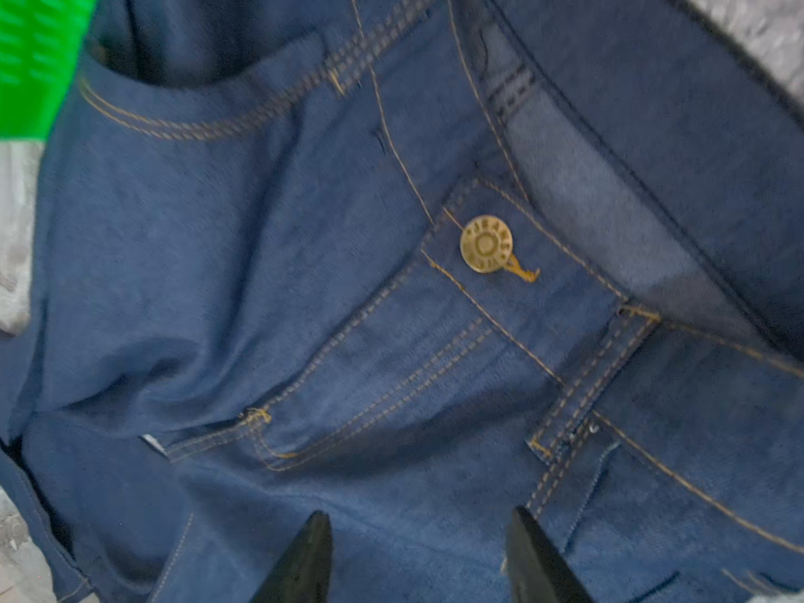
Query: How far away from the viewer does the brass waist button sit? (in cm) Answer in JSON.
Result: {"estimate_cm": 14.6}
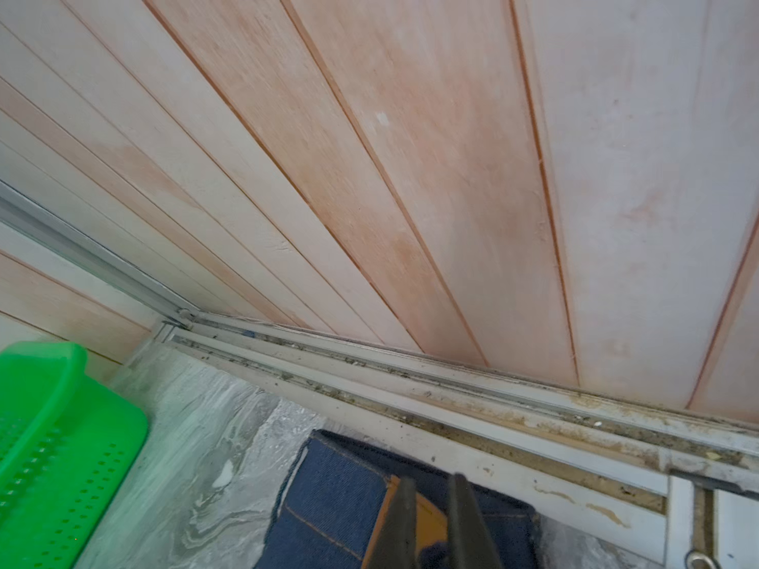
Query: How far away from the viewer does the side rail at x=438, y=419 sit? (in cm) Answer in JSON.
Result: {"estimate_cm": 25.3}
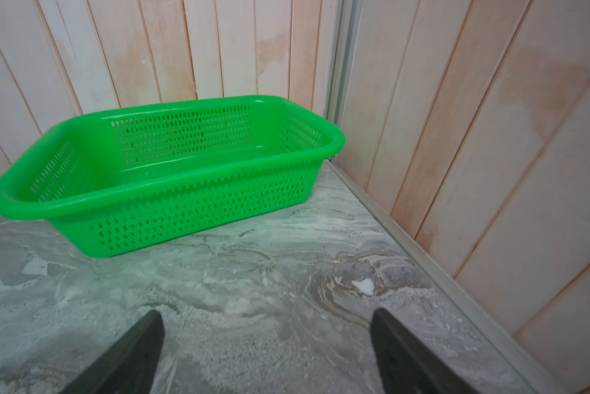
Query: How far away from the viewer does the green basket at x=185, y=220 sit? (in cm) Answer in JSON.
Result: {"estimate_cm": 26.0}
